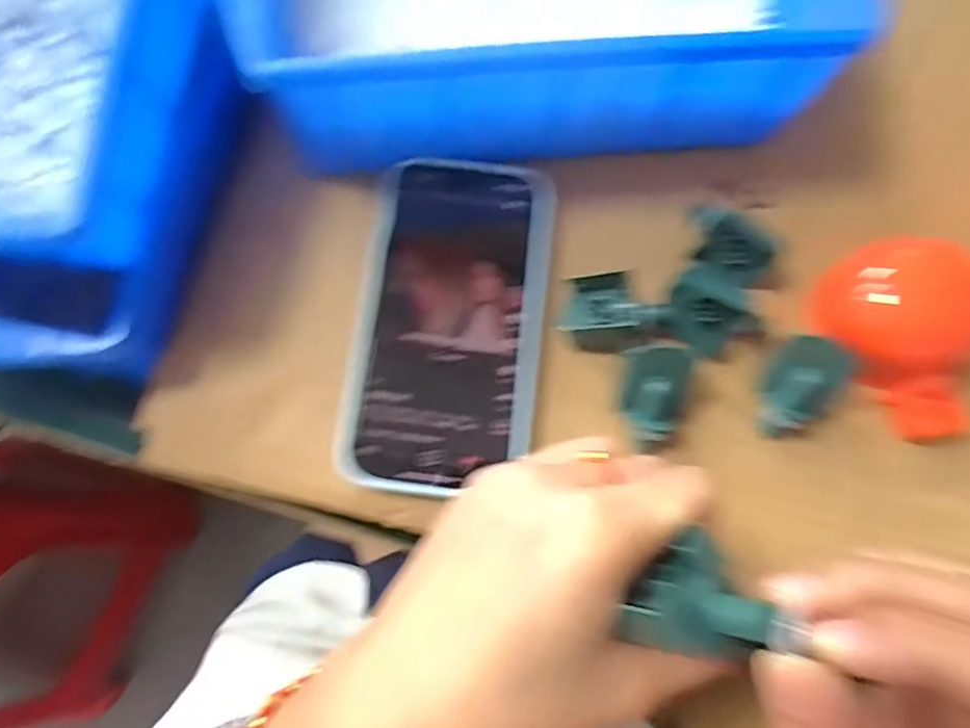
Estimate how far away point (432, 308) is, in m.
0.247
